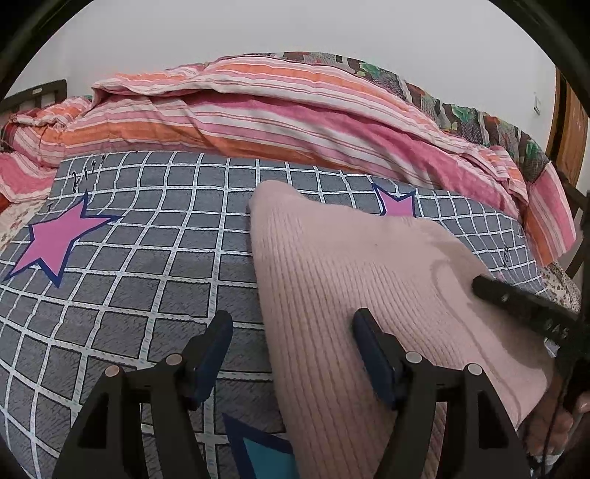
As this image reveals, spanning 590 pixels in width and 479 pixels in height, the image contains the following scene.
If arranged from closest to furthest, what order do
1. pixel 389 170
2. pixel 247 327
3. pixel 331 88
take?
pixel 247 327
pixel 331 88
pixel 389 170

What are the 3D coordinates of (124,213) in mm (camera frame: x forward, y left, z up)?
(220, 204, 52)

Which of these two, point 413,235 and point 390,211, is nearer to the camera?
point 413,235

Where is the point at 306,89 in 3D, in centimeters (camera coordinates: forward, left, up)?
(27.8, -2.3, 25.5)

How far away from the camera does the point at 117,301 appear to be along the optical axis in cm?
12.8

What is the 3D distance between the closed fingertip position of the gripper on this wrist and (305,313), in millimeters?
14

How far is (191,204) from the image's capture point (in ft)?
0.849

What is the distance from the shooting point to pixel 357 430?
7.3cm

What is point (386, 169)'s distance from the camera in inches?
13.42

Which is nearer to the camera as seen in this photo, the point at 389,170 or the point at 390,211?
the point at 390,211

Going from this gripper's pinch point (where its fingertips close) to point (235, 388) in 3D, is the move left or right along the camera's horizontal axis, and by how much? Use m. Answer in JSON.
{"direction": "left", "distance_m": 0.031}

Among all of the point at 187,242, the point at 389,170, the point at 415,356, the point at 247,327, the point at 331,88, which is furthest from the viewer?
the point at 389,170

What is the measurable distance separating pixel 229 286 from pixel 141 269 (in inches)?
3.15

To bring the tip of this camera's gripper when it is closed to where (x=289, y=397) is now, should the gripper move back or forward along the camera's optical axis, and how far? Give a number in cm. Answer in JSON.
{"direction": "back", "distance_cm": 3.9}

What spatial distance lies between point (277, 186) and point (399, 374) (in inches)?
8.42

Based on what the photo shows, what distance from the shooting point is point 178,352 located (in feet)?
0.377

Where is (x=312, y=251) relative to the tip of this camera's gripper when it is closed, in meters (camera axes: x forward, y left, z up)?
(0.027, -0.014, 0.038)

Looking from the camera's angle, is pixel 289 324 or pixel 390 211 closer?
pixel 289 324

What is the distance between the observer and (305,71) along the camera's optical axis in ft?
0.962

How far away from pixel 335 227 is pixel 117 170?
1.035 feet

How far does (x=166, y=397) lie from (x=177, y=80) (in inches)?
16.92

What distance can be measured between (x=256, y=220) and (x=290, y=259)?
0.213 feet

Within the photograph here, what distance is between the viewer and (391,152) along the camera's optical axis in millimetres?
323

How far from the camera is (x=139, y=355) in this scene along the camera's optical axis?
0.343 ft

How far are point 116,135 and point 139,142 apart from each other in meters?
0.059

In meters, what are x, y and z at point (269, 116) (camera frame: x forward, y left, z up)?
(0.294, 0.034, 0.210)

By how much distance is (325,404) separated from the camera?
85 mm
